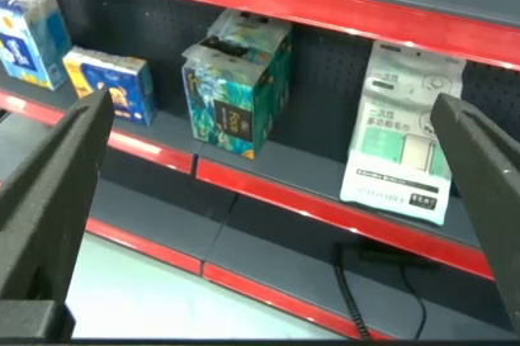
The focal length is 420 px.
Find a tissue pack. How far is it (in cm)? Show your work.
Position in the image: (99, 71)
Opposite edges: (72, 78), (153, 93)
Size in pixels = √((153 - 72)² + (93 - 78)²) = 82 px
Real size ≈ 18.6 cm
Depth = focal length · real size / size in pixels = 420 · 18.6 / 82 = 95.3 cm
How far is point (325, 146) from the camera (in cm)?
85.5
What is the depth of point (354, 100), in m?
0.909
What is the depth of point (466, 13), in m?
0.425
